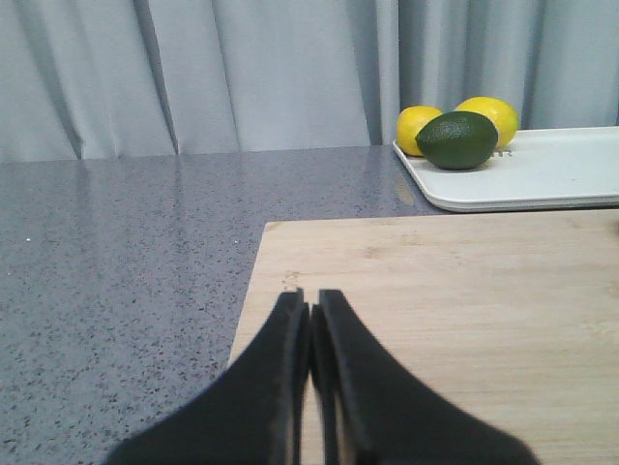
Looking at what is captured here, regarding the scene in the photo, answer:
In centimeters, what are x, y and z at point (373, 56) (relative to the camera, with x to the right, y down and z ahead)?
(8.9, -21.6, 66.7)

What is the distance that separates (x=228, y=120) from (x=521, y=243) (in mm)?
458

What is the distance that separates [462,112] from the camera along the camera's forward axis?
1.726 feet

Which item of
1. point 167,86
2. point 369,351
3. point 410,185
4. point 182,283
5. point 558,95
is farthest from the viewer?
point 558,95

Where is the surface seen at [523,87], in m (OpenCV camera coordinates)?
(0.308, -0.178, 0.689)

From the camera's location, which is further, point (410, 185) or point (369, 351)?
point (410, 185)

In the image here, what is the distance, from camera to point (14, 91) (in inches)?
25.73

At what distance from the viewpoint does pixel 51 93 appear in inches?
26.02

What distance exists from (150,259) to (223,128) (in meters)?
0.342

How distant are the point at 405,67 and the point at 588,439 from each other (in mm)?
588

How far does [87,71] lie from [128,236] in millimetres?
340

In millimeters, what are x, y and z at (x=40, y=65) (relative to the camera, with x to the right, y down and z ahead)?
(-363, -195, 643)

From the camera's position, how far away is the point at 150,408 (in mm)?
223

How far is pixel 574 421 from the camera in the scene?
185 mm

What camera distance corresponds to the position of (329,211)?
45.2 centimetres

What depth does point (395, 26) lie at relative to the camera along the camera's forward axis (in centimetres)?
64.5

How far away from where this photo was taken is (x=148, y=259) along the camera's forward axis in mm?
375

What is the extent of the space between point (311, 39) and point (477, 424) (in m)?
0.632

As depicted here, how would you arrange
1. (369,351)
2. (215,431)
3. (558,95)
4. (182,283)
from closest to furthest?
(215,431) → (369,351) → (182,283) → (558,95)

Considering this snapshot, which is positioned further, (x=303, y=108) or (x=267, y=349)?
(x=303, y=108)

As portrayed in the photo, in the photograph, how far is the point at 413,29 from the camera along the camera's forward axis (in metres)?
0.671

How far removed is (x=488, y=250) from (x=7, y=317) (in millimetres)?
319

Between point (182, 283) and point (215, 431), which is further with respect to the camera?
point (182, 283)
